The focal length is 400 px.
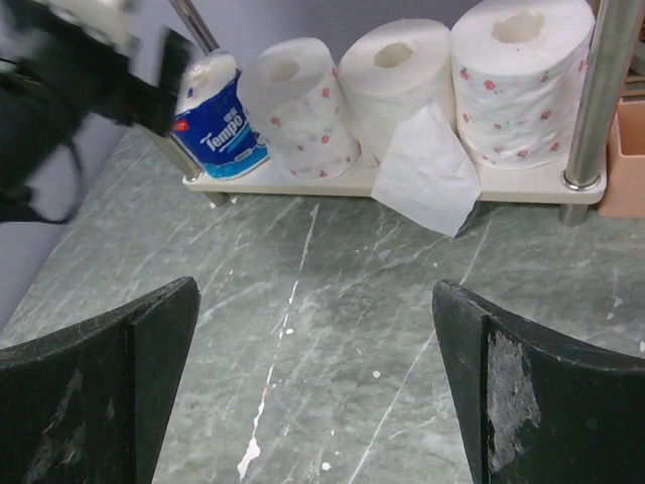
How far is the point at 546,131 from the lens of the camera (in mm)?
334

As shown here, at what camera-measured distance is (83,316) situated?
1.903 ft

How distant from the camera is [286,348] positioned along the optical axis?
1.434ft

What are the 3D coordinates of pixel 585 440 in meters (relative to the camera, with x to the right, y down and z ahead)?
(0.043, 0.034, 0.066)

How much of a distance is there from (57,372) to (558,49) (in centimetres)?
34.4

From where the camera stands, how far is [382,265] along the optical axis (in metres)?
0.449

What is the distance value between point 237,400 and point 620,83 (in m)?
0.434

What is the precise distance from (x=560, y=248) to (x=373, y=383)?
0.227 metres

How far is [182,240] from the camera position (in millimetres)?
588

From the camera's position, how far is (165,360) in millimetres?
118

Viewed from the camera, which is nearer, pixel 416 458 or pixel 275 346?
pixel 416 458

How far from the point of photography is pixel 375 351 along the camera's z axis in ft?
1.314

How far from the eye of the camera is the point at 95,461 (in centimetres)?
8.2

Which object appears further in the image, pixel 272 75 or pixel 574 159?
pixel 272 75

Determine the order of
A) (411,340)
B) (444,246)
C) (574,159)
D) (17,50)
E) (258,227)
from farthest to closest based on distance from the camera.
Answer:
(258,227) > (444,246) > (411,340) > (574,159) > (17,50)

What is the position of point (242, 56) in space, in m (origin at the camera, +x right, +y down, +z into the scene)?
(-0.162, -0.337, 0.729)

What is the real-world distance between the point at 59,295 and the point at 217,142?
39.6cm

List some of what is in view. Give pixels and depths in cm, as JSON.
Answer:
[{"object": "blue roll", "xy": [217, 120], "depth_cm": 44.2}]
